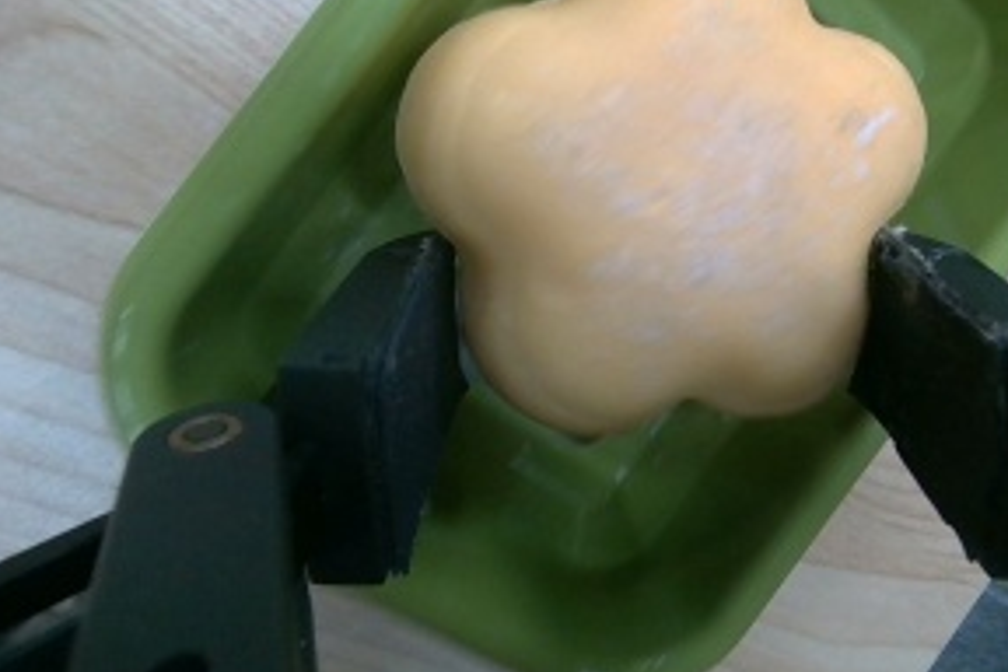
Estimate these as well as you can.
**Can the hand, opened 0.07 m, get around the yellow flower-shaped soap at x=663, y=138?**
Yes.

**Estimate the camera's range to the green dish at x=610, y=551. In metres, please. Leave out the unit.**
0.129

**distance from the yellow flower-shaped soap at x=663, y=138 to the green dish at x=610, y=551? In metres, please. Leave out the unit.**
0.084

